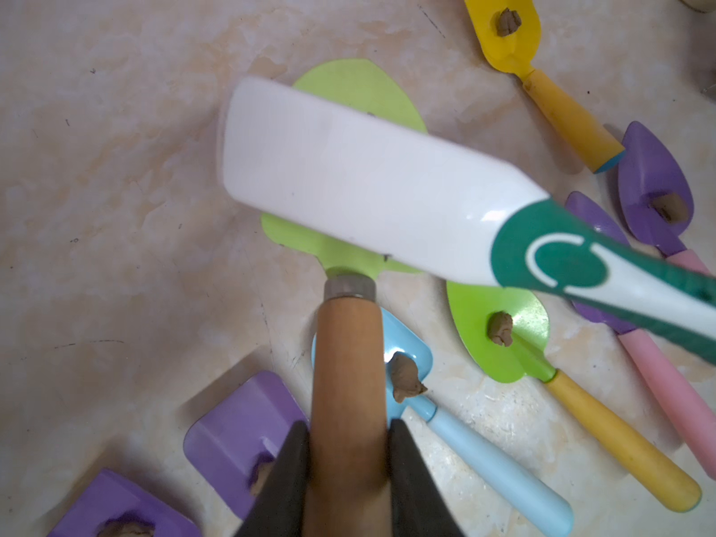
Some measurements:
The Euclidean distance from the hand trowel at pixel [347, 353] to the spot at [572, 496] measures 26cm.
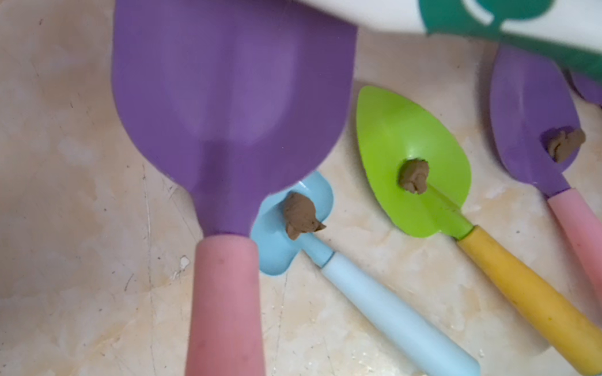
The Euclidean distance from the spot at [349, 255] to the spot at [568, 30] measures 18cm.
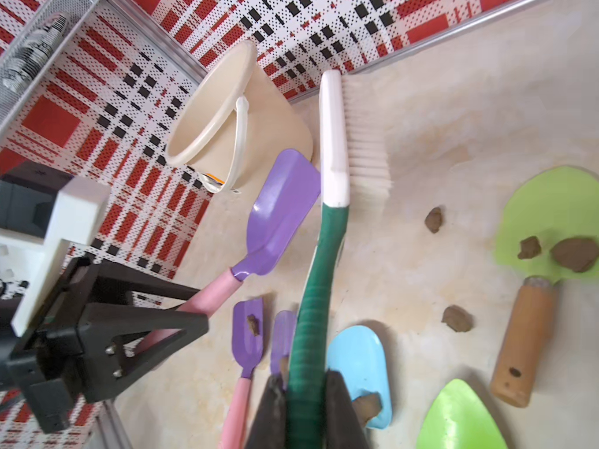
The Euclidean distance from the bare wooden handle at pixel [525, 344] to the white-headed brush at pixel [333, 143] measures 19cm.
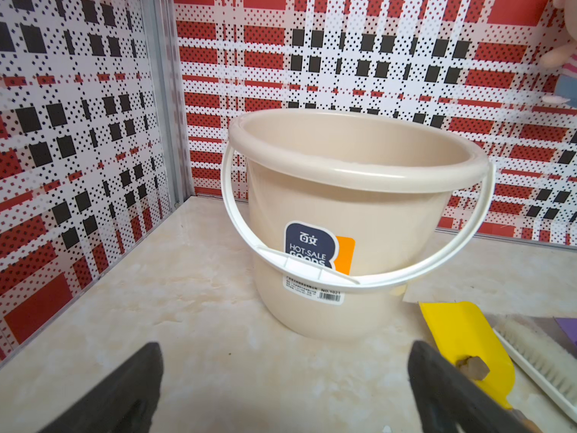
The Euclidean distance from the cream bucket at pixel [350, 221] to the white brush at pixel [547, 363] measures 25cm.
